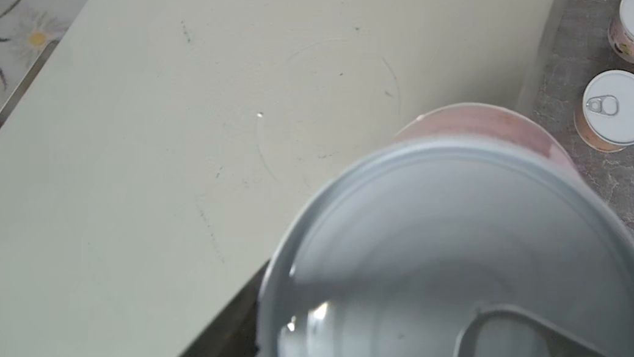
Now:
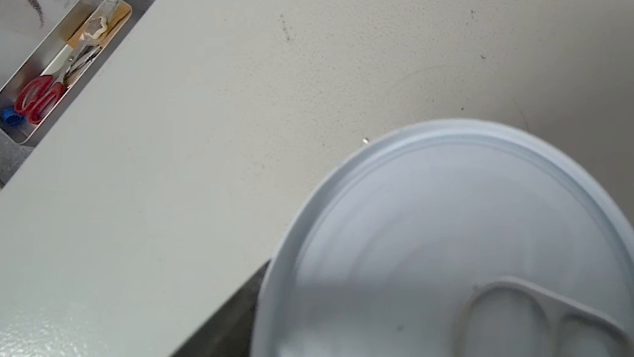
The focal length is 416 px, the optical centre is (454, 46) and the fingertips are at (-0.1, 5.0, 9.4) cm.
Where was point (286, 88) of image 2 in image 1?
[191, 84]
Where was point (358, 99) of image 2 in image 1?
[253, 82]
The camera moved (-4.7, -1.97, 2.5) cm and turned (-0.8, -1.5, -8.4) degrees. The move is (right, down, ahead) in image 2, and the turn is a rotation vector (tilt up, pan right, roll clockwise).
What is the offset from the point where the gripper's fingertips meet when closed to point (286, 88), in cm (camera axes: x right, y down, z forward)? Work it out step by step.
Match in image 1: (191, 84)
Lens distortion: small
Corrected for the turn = (191, 84) rotated by (0.8, 1.5, 8.4) degrees = (204, 40)
Disparity in x = 204 - 286 = -82 px
Pixels from centre = 204 - 454 = -250 px
Depth = (focal length · move right - pixels from centre · move ahead) / disparity = (416 · (-4.7) - (-250) · 2.5) / (-82) = (-1955.2 - (-625)) / (-82) = -1330.2 / (-82) = 16.2 cm
Right of the camera = (x - centre x) · depth / focal length = (286 - 454) · 16.2 / 416 = -6.5 cm
Down from the camera = (y - centre y) · depth / focal length = (88 - 46) · 16.2 / 416 = 1.6 cm
Offset = (right, down, depth) - fingertips = (-6.5, 1.6, 16.2) - (-0.1, 5.0, 9.4) = (-6.4, -3.4, 6.8) cm
Is that point where the fingertips would close? no
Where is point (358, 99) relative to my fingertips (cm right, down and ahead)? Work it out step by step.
Match in image 1: (253, 82)
Lens distortion: small
Corrected for the turn = (253, 82) rotated by (0.8, 1.5, 8.4) degrees = (264, 47)
Disparity in x = 264 - 358 = -94 px
Pixels from centre = 264 - 454 = -190 px
Depth = (focal length · move right - pixels from centre · move ahead) / disparity = (416 · (-4.7) - (-190) · 2.5) / (-94) = (-1955.2 - (-475)) / (-94) = -1480.2 / (-94) = 15.7 cm
Right of the camera = (x - centre x) · depth / focal length = (358 - 454) · 15.7 / 416 = -3.6 cm
Down from the camera = (y - centre y) · depth / focal length = (99 - 46) · 15.7 / 416 = 2.0 cm
Offset = (right, down, depth) - fingertips = (-3.6, 2.0, 15.7) - (-0.1, 5.0, 9.4) = (-3.5, -3.0, 6.3) cm
Is that point where the fingertips would close? no
